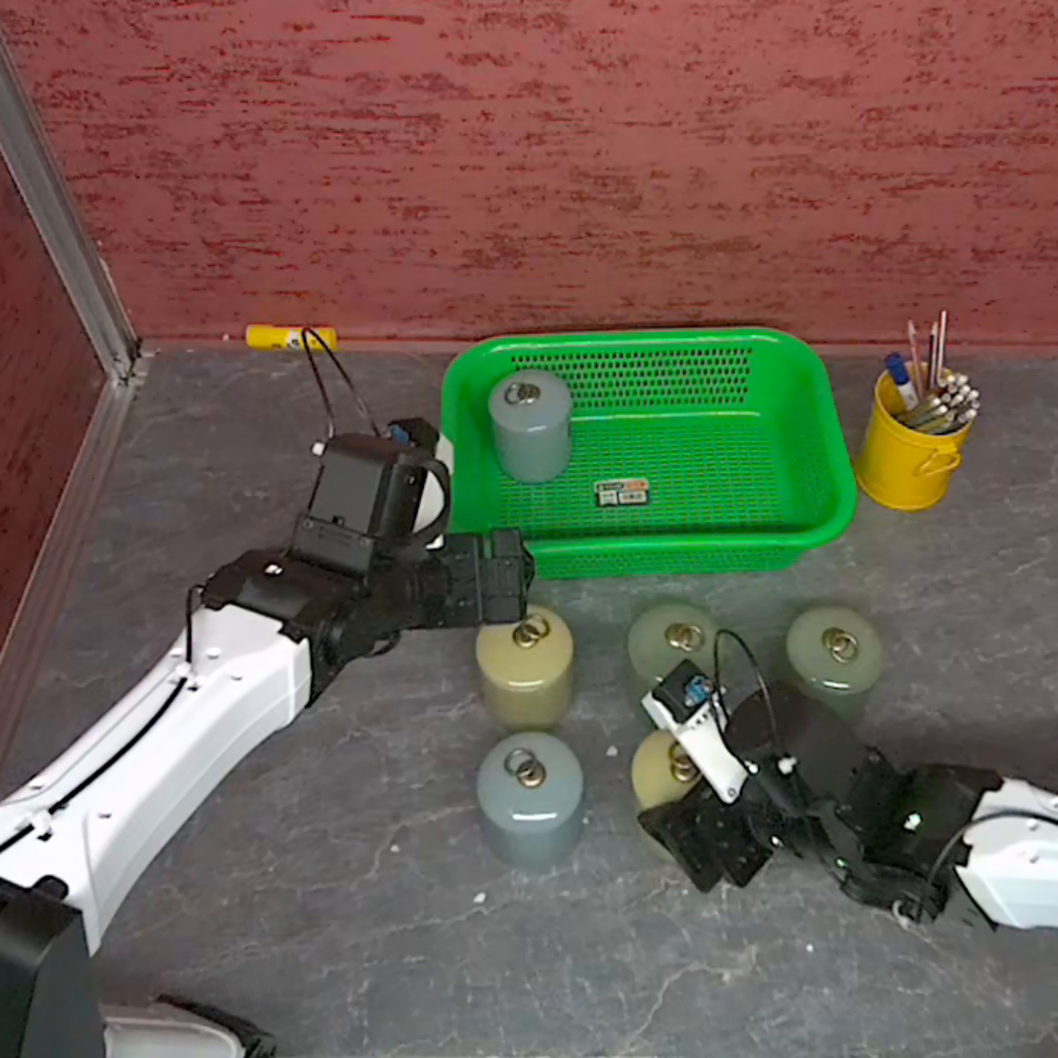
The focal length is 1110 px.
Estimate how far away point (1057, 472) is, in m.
1.130
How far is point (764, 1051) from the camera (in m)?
0.795
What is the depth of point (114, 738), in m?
0.497
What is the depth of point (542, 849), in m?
0.868
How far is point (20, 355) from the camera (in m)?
1.075
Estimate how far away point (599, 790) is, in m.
0.915
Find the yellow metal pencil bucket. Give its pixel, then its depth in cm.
(907, 466), 104.8 cm
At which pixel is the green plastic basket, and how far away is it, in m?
(697, 452), 1.144 m
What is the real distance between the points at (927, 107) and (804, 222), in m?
0.166
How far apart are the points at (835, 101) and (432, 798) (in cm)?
71.5
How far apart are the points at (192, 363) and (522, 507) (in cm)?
43.0
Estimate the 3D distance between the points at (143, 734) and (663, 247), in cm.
79.3
